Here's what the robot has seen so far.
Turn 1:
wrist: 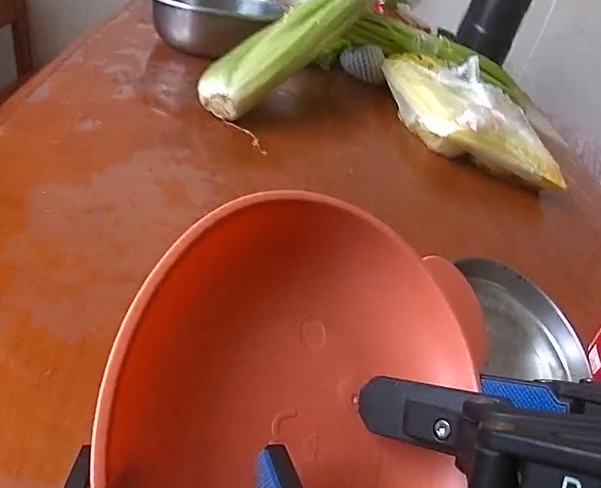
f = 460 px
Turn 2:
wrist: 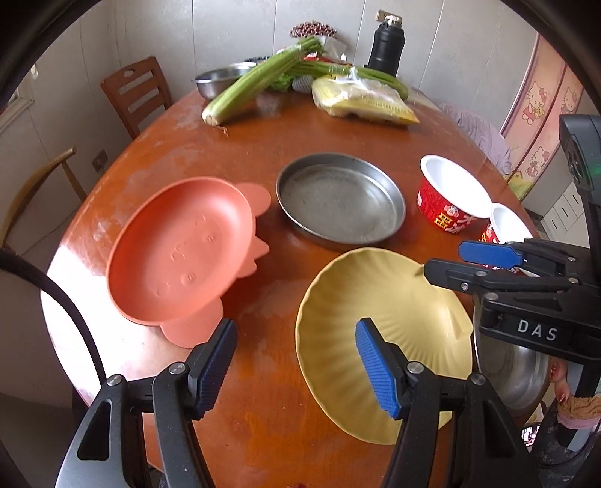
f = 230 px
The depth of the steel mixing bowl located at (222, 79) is 345 mm.
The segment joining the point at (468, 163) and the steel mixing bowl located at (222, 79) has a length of 552 mm.
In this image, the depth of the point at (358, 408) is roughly 121 mm.
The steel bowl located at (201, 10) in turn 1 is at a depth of 413 mm.
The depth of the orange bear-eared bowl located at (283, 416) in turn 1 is 134 mm.
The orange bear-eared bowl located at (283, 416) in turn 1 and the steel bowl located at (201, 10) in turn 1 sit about 410 mm from each other.
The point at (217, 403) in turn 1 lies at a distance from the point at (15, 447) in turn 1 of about 89 mm.
